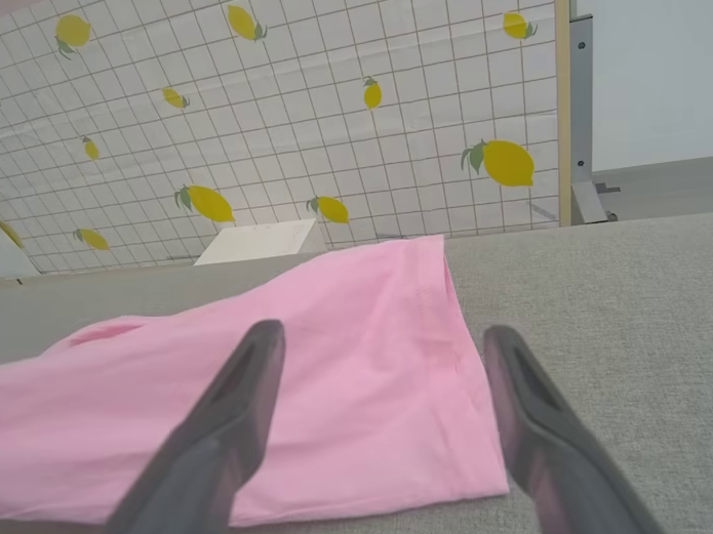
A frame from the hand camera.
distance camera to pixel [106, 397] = 23.4 cm
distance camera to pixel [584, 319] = 29.4 cm
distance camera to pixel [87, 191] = 109.3 cm
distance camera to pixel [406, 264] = 28.6 cm
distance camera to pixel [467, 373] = 26.0 cm
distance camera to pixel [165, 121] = 95.2 cm
